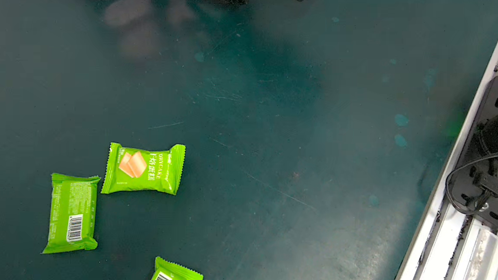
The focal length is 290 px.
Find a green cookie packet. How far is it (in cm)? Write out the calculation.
Pixel: (74, 191)
Endpoints: (50, 213), (94, 216)
Size in pixels = √((94 - 50)² + (216 - 213)²) = 44 px
Real size ≈ 4.5 cm
Distance = focal length × real size / size in pixels = 290 × 4.5 / 44 = 29.7 cm
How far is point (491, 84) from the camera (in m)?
0.40
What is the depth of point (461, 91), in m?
0.40
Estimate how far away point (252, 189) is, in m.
0.34
